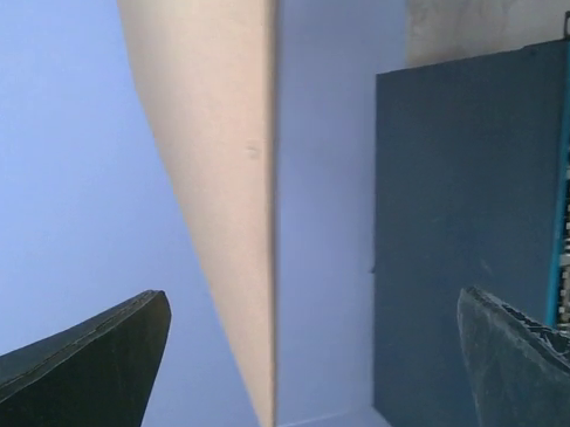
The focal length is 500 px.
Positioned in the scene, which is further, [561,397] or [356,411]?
[356,411]

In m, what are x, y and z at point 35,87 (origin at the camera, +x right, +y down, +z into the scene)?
(-0.253, -0.129, 0.543)

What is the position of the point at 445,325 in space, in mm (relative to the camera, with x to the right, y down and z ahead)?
(165, 115, 500)

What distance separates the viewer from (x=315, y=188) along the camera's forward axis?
0.64 m

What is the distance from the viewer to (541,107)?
0.36 metres

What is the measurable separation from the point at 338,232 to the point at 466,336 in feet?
1.68

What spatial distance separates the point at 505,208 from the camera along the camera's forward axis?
1.326 ft

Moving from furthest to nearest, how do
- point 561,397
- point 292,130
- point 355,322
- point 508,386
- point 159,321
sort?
point 355,322 → point 292,130 → point 159,321 → point 508,386 → point 561,397

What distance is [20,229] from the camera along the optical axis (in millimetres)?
563

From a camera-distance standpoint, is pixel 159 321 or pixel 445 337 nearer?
pixel 159 321

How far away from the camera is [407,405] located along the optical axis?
58.6 cm

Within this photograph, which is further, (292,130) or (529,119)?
(292,130)

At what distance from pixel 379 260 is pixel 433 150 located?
18.2 centimetres

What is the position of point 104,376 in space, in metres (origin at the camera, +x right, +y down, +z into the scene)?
(-0.039, 0.036, 0.115)

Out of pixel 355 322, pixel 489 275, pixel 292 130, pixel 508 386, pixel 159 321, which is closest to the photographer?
pixel 508 386

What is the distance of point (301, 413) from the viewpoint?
2.269 feet

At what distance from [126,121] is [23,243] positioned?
0.559ft

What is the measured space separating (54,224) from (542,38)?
519 mm

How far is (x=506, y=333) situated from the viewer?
11.0 centimetres

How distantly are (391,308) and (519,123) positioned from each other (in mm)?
297

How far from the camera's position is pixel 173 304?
0.62 meters

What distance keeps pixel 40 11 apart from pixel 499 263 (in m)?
0.51

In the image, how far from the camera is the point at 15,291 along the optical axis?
0.57 meters
